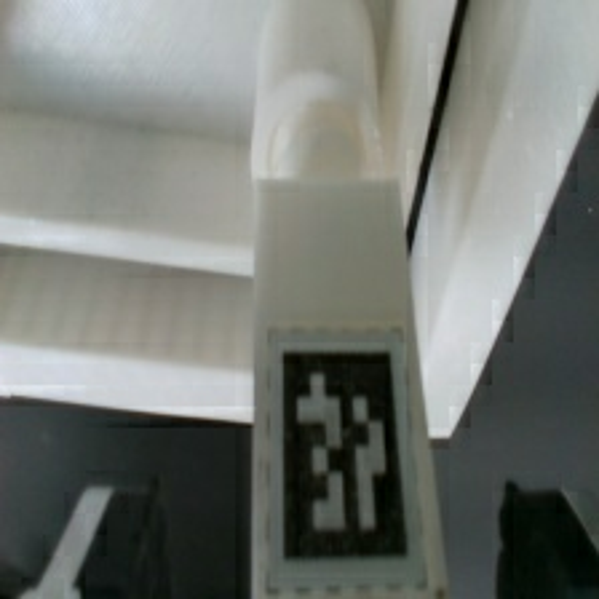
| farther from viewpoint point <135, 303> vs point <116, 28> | Point <135, 303> |
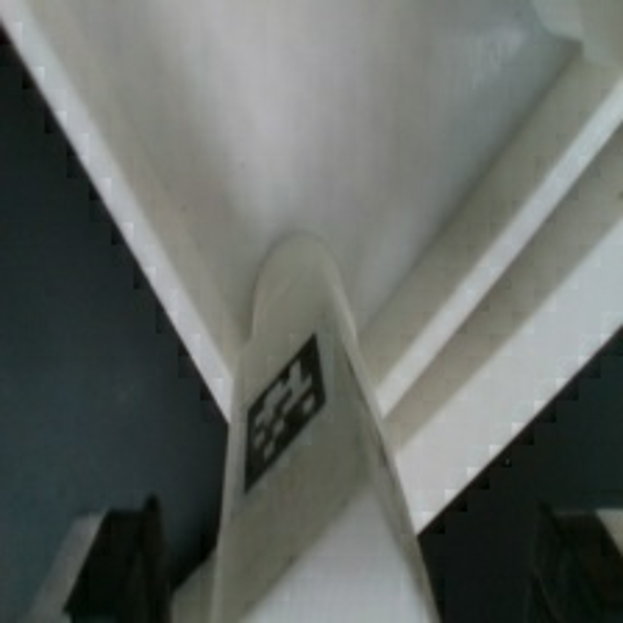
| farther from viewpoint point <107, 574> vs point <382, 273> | Point <382, 273> |
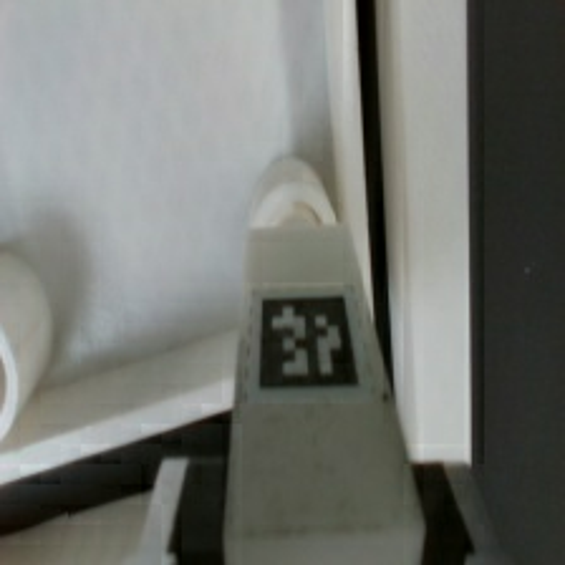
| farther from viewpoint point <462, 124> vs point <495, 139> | Point <495, 139> |
